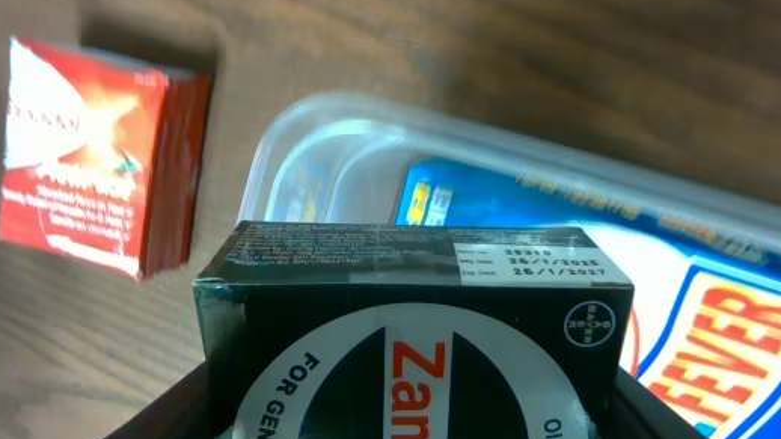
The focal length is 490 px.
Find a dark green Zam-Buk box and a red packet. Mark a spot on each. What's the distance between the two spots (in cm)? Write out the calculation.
Dark green Zam-Buk box: at (413, 343), depth ≈ 6.9 cm
Red packet: at (106, 112), depth ≈ 18.5 cm
Gap across the image ≈ 13.0 cm
Depth gap = 18.5 - 6.9 = 11.6 cm
Distance = √(gap across the image² + depth gap²) = √(13.0² + 11.6²) = 17.4 cm
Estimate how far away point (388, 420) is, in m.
0.07
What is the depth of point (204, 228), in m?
0.22
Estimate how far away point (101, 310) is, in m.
0.24
